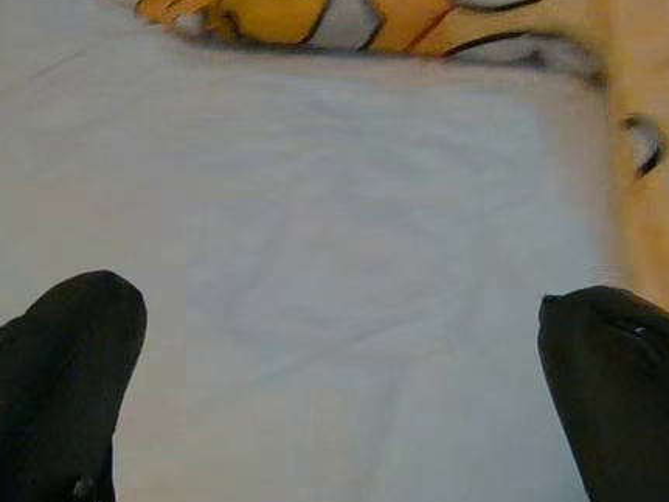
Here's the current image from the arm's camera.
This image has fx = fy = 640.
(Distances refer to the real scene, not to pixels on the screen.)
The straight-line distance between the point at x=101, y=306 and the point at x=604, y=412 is 2.7 inches.
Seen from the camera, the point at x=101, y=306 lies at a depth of 3.4 inches.
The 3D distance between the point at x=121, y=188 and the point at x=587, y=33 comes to 12.6 inches.
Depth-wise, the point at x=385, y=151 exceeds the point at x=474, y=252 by 2.9 inches.
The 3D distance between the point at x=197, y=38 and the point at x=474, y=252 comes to 14.8 inches.
